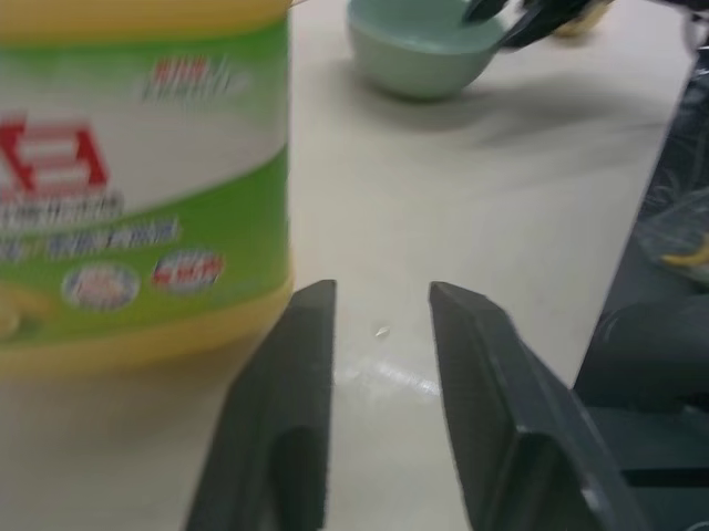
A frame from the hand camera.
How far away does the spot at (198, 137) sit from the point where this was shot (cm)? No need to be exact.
Roughly 11 cm from the viewpoint.
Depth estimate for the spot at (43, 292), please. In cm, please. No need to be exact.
The spot at (43, 292) sits about 13 cm away.
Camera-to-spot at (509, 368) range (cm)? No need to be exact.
Its depth is about 6 cm.
